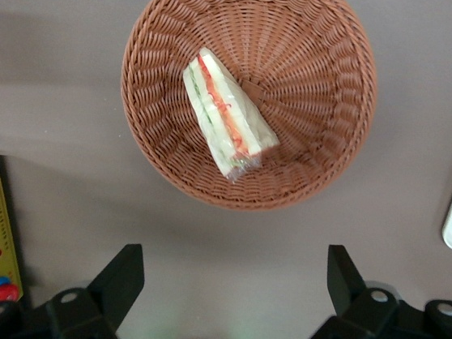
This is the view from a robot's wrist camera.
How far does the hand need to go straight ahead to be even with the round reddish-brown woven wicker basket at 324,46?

Roughly 24.3 cm.

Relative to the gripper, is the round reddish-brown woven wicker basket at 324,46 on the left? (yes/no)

No.

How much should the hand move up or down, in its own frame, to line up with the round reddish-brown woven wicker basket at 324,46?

13.8 cm up.

